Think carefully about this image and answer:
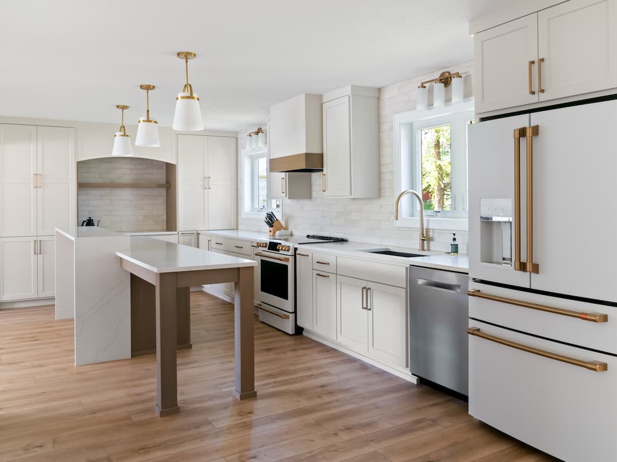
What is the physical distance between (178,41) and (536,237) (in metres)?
2.62

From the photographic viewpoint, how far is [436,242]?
168 inches

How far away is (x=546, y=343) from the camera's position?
249 cm

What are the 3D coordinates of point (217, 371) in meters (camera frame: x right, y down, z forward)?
(-0.70, 1.08, 4.00)

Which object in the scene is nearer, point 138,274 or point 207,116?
point 138,274

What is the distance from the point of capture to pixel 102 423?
120 inches

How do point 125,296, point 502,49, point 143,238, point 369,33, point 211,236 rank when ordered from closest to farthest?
point 502,49 → point 369,33 → point 125,296 → point 143,238 → point 211,236

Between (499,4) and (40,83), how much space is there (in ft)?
13.1

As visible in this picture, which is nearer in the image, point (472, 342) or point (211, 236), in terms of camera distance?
point (472, 342)

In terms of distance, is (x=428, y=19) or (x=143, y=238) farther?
(x=143, y=238)

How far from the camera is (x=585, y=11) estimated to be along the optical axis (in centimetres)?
240

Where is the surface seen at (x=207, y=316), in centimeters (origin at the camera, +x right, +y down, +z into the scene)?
(-115, 97, 594)

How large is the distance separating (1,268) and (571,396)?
644cm

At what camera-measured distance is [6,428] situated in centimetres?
300

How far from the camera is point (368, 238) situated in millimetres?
5017

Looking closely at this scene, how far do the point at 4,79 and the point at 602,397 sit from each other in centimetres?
511

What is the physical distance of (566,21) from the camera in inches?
97.8

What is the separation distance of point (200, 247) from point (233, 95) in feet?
9.42

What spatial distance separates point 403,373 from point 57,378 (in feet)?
8.37

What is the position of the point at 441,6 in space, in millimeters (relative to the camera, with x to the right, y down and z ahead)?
(757, -1281, 2926)

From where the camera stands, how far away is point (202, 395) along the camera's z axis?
3.47m

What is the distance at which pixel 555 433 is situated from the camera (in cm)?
246

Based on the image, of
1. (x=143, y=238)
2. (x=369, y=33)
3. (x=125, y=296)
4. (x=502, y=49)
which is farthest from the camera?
(x=143, y=238)
